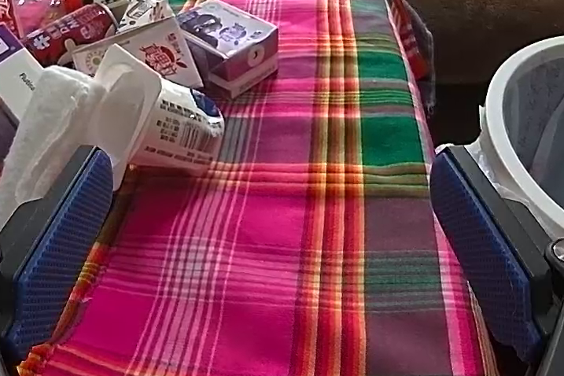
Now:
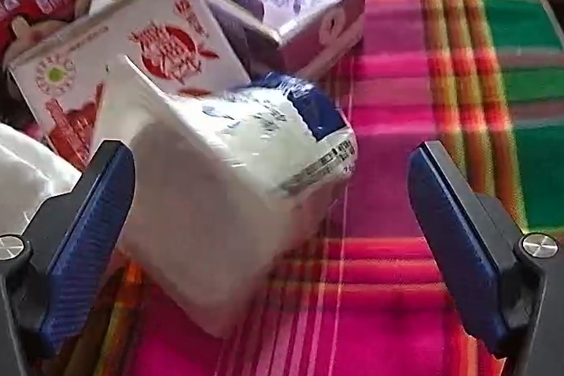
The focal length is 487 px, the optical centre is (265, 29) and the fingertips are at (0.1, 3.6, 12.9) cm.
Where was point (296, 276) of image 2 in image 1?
[224, 177]
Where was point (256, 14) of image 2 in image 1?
[213, 45]
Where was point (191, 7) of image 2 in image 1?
[176, 38]
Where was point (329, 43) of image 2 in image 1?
[254, 66]
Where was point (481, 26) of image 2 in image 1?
[353, 66]
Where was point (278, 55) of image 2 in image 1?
[223, 67]
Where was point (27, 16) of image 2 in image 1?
[74, 38]
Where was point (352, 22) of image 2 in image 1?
[269, 56]
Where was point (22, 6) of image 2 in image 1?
[71, 32]
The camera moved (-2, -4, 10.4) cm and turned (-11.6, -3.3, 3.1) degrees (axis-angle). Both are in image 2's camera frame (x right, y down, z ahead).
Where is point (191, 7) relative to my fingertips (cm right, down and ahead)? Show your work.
Match in image 1: (176, 38)
Lens distortion: small
With the camera's turn undone = (176, 38) rotated by (11.6, 3.3, -3.1) degrees = (202, -57)
Parallax in y = -57 - 7 = -64 px
Pixels from centre = -57 - 29 = -86 px
Depth = (focal length * move down - pixels from centre * move ahead) / parallax = (487 * (-4) - (-86) * 10.4) / (-64) = (-1948 - (-894.4)) / (-64) = -1053.6 / (-64) = 16.5 cm
Right of the camera = (x - centre x) * depth / focal length = (191 - 265) * 16.5 / 487 = -2.5 cm
Down from the camera = (y - centre y) * depth / focal length = (7 - 29) * 16.5 / 487 = -0.7 cm
From the fingertips = (right, down, depth) - fingertips = (-2.5, -0.7, 16.5) - (0.1, 3.6, 12.9) = (-2.6, -4.3, 3.6) cm
Would closing now pinch that exact spot? no
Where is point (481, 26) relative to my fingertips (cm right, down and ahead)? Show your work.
Match in image 1: (353, 66)
Lens distortion: too large to triangulate
Depth by eye ≈ 20.5 cm
Right of the camera ≈ 9.8 cm
Down from the camera ≈ -0.1 cm
From the fingertips = (right, down, depth) - fingertips = (9.8, -0.1, 20.5) - (0.1, 3.6, 12.9) = (9.7, -3.7, 7.6) cm
Would closing now pinch that exact spot? no
